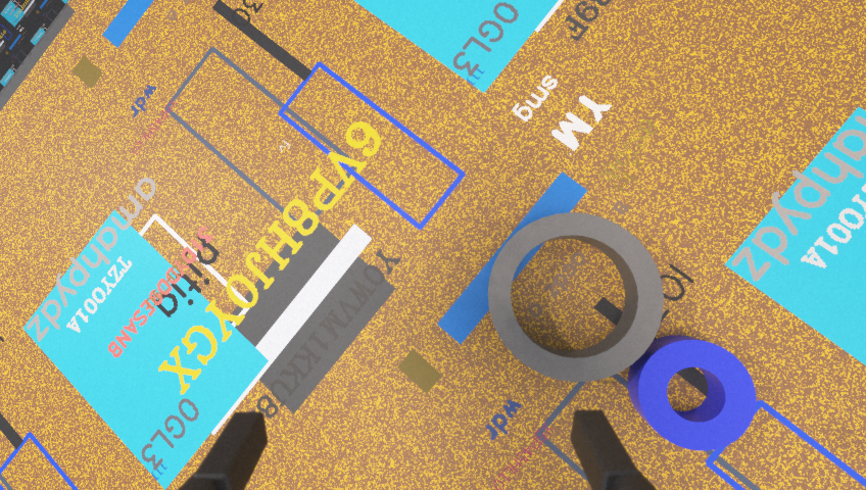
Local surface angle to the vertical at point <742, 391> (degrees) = 90
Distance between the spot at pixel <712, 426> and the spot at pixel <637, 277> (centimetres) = 10
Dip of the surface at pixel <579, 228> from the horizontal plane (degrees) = 0
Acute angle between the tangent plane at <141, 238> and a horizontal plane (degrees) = 0
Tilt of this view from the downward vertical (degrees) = 10
